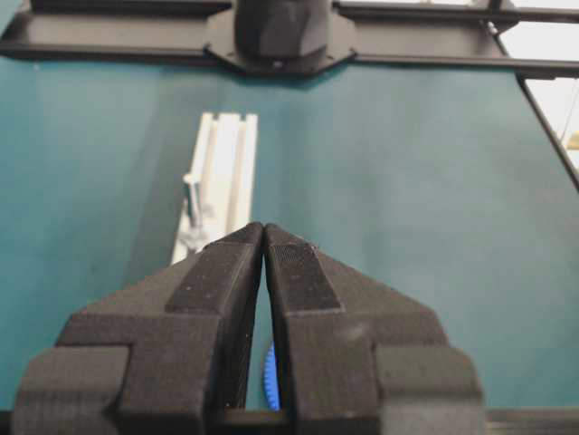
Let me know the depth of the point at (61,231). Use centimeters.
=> 53.0 centimeters
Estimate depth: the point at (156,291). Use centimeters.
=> 10.3 centimeters
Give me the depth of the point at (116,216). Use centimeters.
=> 54.7 centimeters
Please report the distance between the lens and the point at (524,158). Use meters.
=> 0.644 meters
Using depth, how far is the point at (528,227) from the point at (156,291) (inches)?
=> 20.5 inches
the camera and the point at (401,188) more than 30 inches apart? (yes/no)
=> no
